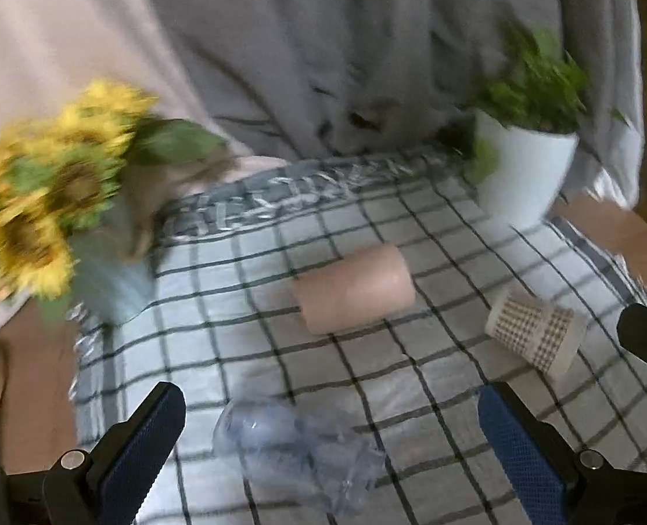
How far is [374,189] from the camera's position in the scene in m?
0.537

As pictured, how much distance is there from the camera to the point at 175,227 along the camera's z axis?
49.3cm

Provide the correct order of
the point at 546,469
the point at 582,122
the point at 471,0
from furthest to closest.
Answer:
the point at 582,122 > the point at 471,0 > the point at 546,469

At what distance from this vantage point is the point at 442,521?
0.219 metres

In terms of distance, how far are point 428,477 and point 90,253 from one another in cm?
38.3

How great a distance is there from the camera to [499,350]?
0.326 m

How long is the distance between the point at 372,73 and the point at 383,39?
0.179 ft

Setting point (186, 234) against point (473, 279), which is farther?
point (186, 234)

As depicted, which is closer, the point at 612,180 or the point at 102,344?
the point at 102,344

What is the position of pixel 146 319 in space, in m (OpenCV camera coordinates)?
(-0.224, 0.069, 0.406)

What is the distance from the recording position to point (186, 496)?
0.250 meters

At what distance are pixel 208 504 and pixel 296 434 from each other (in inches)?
4.21

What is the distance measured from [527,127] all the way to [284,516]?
1.555 feet

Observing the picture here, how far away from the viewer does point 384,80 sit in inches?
16.60

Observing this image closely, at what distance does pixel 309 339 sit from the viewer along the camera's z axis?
0.365 m

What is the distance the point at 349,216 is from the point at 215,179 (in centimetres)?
20.8

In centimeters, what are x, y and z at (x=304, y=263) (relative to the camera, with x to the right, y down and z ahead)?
(-2.3, 0.1, 44.4)

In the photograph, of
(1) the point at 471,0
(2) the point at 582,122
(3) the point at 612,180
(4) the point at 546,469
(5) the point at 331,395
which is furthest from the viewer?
(3) the point at 612,180

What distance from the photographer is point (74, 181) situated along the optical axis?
23.8 centimetres

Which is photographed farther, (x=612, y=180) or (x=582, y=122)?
(x=612, y=180)

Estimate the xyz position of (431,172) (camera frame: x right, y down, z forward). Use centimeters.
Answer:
(17.5, -14.8, 55.1)

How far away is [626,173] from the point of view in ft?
1.475

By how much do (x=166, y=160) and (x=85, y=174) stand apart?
128 millimetres
